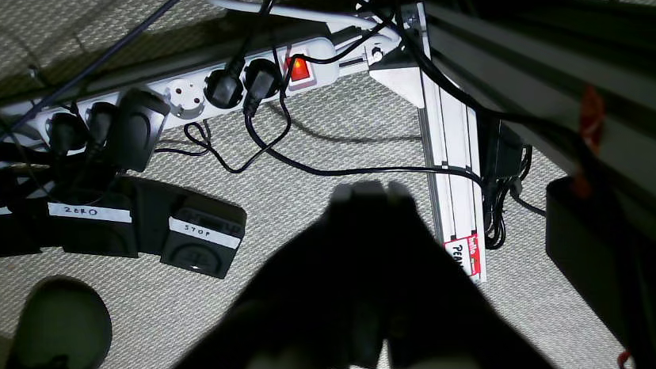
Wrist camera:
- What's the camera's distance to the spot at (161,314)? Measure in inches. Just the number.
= 27.7
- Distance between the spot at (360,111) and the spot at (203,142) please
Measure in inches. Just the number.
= 8.2
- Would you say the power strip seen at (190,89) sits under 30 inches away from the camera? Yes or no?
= Yes
